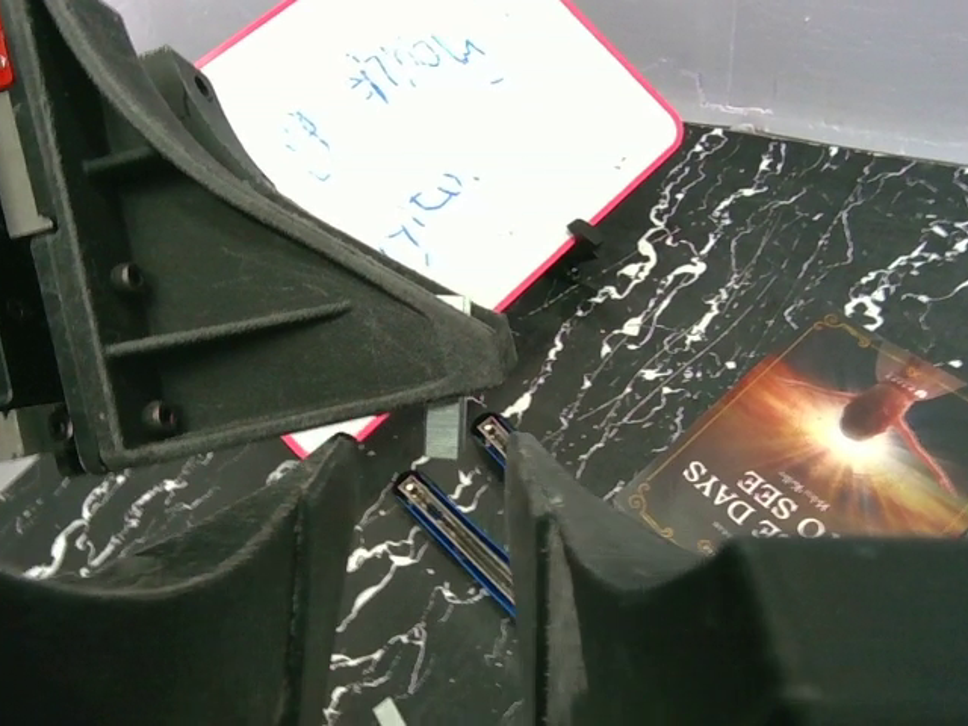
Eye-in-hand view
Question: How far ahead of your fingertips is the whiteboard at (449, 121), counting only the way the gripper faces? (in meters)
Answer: About 0.405 m.

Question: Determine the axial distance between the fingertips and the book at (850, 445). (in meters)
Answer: About 0.134 m.

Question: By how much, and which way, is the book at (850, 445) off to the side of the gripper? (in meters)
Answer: 0.246 m to the right.

